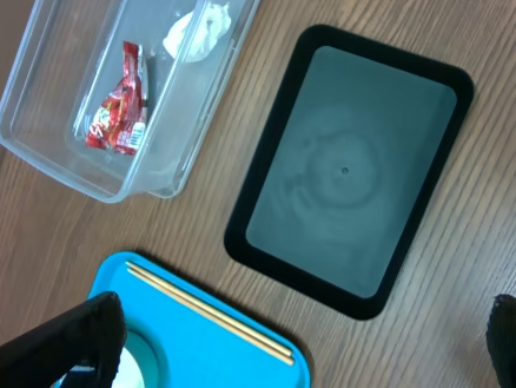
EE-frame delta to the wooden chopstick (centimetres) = left 11.0, down 27.6, forward 27.7
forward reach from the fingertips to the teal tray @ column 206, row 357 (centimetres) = 26.1
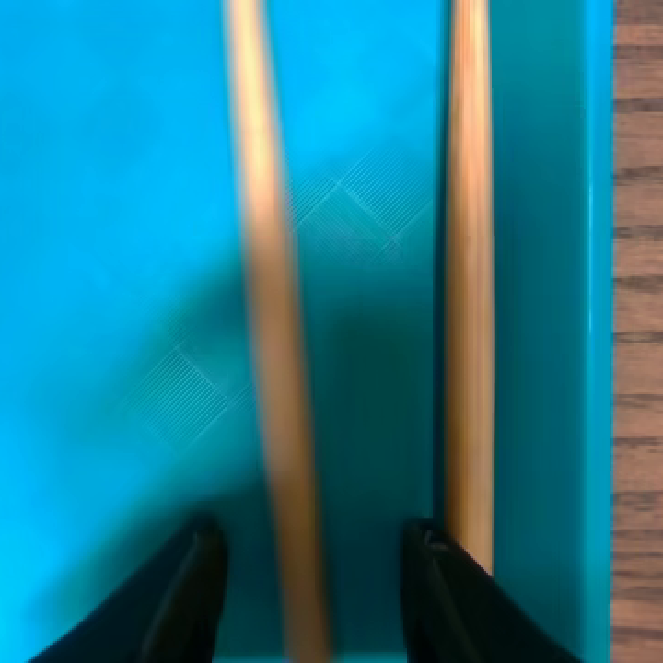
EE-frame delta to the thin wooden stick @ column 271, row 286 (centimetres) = left 0.6, up 3.6, forward 2.0
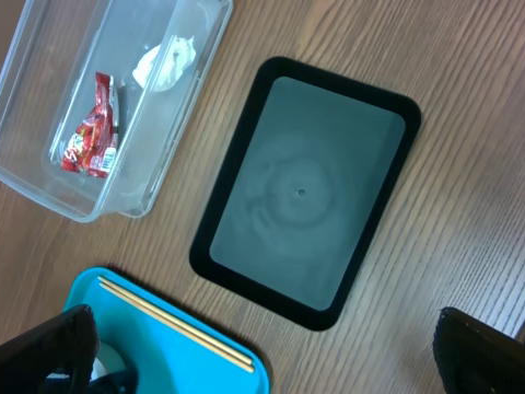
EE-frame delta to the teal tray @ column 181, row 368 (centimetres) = left 11.2, down 33.1, forward 25.8
